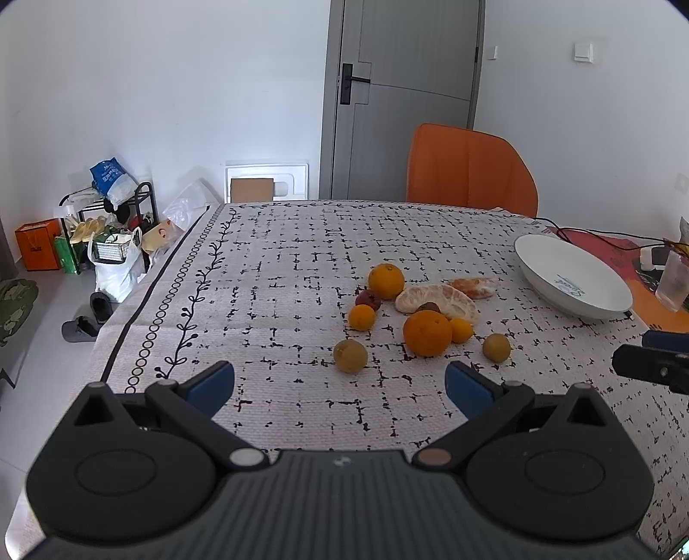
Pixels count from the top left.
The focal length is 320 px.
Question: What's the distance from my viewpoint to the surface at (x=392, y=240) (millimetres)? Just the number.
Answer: 447

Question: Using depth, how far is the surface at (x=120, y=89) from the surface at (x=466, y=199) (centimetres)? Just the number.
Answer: 183.8

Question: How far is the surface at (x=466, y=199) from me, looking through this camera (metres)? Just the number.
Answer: 0.874

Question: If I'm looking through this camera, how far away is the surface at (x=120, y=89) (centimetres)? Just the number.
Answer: 119.7

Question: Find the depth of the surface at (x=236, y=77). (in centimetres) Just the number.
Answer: 132.7

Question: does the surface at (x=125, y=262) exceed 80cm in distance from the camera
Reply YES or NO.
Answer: YES

